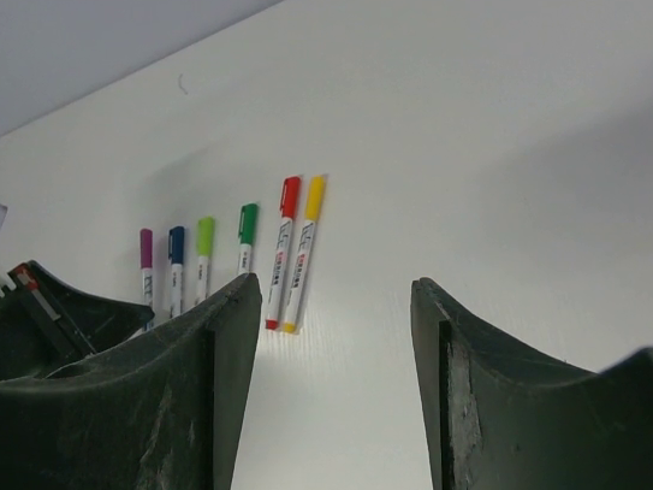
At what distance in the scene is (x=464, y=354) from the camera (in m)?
0.083

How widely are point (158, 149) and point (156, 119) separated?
0.044 metres

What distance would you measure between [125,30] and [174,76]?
0.071 m

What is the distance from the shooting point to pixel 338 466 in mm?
357

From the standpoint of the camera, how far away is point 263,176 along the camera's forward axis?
0.471m

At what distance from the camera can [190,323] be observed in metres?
0.105

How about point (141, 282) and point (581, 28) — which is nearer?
point (581, 28)

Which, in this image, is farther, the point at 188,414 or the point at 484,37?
the point at 484,37

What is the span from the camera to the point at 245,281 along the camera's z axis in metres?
0.141

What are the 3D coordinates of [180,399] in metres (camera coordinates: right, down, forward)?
(-0.026, 0.027, 0.086)

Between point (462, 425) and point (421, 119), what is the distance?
36.4cm

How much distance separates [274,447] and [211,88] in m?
0.387

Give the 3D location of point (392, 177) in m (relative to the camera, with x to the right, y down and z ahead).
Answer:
(0.058, -0.059, 0.407)

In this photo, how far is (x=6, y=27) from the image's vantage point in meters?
0.535

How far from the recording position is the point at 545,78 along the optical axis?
0.369 meters

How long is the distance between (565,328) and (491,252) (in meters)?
0.074

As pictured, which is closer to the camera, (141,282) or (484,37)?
(484,37)

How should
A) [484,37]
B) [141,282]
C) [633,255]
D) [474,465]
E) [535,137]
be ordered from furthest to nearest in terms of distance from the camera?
[141,282] > [484,37] > [535,137] > [633,255] > [474,465]

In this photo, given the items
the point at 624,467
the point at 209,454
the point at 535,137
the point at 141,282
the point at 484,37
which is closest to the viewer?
the point at 624,467

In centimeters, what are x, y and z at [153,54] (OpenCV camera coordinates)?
(-21.6, -23.8, 59.2)

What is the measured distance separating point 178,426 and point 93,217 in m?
0.546

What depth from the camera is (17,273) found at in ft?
1.208

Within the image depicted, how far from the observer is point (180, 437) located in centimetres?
8.7
